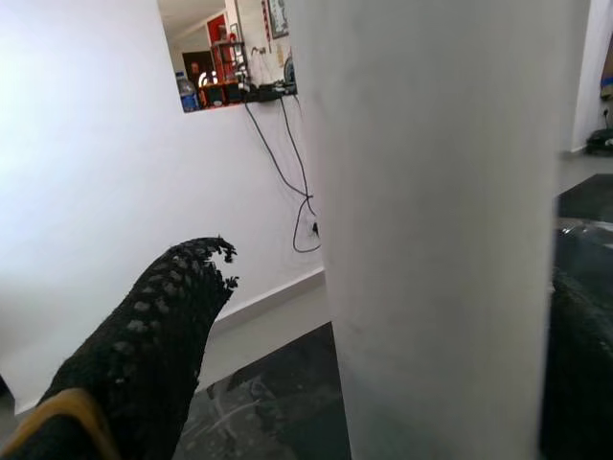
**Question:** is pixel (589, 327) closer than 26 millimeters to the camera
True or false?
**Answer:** False

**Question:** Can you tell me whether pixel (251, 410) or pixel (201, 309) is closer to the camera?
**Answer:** Pixel (201, 309)

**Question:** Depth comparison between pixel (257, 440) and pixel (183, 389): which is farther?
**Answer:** Pixel (257, 440)

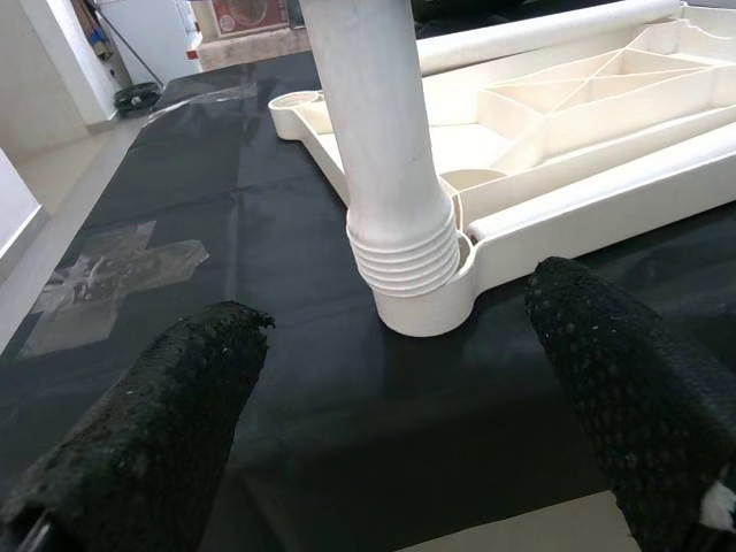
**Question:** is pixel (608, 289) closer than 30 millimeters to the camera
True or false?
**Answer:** False

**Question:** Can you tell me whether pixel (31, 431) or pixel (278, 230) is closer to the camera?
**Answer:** Pixel (31, 431)

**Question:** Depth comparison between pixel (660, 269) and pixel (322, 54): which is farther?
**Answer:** Pixel (660, 269)

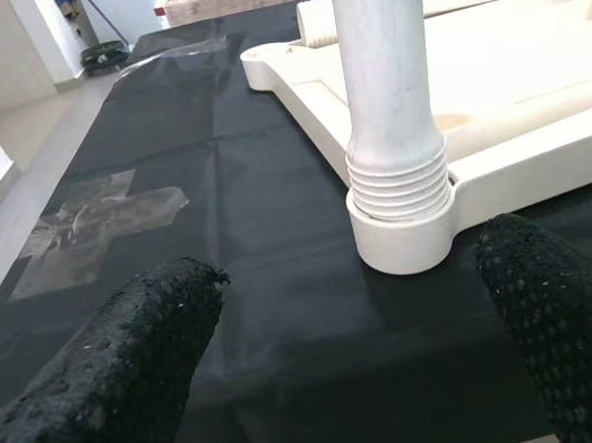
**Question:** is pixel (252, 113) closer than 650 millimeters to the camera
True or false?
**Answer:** True

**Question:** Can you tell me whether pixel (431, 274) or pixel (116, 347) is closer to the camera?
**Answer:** Pixel (116, 347)

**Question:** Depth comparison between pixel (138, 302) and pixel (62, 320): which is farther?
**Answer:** Pixel (62, 320)

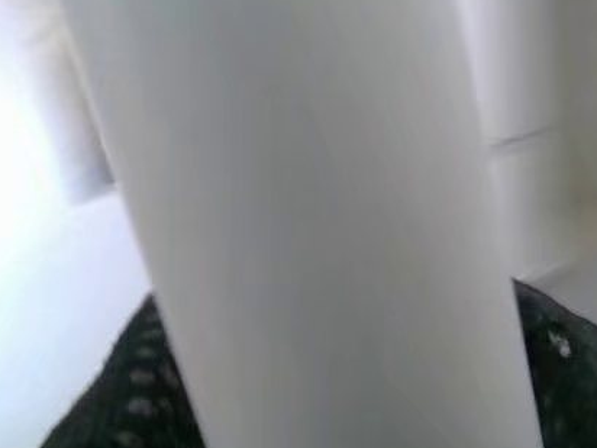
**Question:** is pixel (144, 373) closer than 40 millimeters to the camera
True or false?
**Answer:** False

